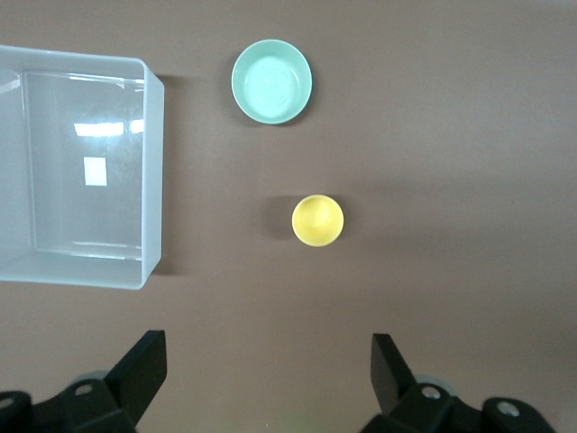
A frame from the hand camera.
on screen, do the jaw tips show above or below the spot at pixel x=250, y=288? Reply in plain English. The jaw tips appear below the spot at pixel x=250, y=288 in the picture.
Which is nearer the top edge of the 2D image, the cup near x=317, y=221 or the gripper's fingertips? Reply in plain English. The cup near x=317, y=221 is nearer the top of the 2D image than the gripper's fingertips.
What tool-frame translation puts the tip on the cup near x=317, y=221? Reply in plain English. 55 millimetres right, 22 millimetres up and 442 millimetres forward from the fingertips.
